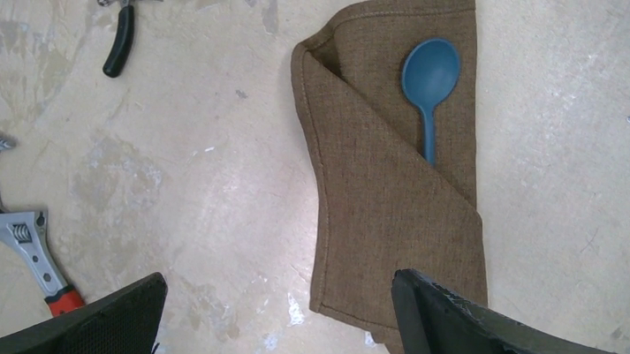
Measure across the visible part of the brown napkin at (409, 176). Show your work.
True span ≈ 11.7 cm
Opposite edges: (317, 180), (474, 174)
Apparent span = √((474 - 317)² + (180 - 174)²) = 157 px
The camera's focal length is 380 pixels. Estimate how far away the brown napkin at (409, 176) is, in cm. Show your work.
Distance = focal length · true span / apparent span = 380 · 11.7 / 157 = 28.3 cm
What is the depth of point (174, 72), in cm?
31.7
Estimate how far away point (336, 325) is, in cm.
33.0
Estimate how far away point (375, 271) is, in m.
0.288
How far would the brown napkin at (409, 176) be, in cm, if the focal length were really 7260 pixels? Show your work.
Distance = focal length · true span / apparent span = 7260 · 11.7 / 157 = 541.0 cm
